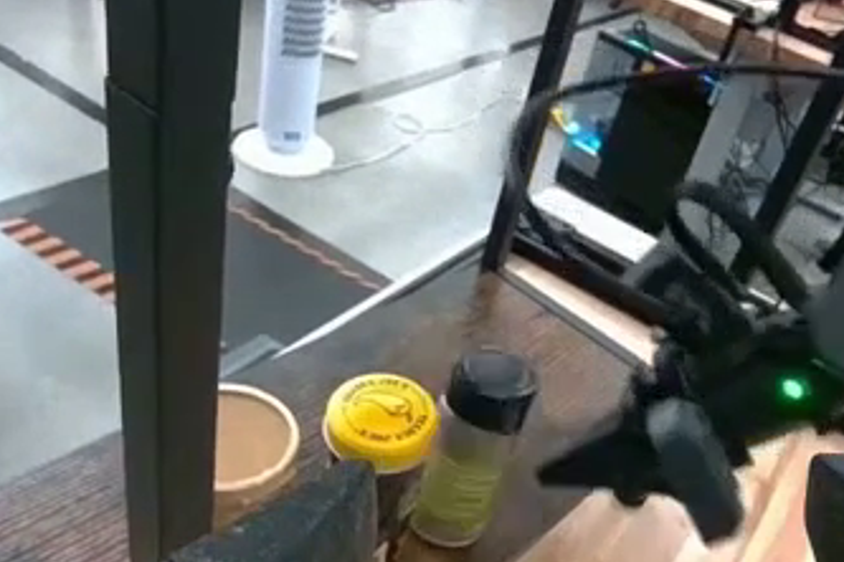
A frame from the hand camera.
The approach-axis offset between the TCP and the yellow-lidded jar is 9.1 inches.
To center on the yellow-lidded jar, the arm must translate left.
